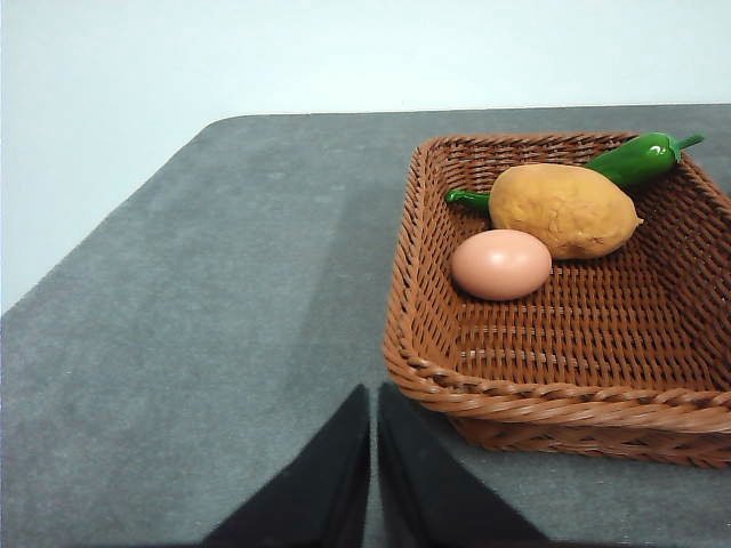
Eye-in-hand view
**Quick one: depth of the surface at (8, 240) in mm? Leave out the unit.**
840

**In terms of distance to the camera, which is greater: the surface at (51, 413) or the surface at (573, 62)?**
surface at (573, 62)

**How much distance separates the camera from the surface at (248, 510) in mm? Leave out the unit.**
74

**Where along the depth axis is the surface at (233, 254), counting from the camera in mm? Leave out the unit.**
407

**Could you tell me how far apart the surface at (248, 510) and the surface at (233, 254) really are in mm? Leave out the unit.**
349

